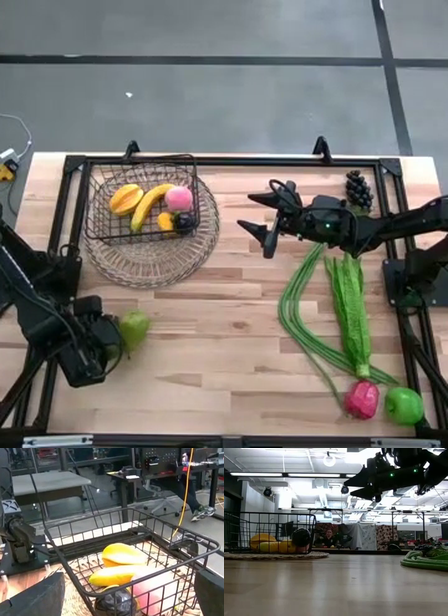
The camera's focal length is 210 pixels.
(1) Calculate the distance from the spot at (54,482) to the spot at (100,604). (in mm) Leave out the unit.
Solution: 819
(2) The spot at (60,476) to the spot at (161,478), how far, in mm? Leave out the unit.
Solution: 1735
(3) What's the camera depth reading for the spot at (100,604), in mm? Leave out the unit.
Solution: 293
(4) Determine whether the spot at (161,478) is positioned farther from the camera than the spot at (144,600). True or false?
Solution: True
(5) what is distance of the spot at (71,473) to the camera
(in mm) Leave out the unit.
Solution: 1175
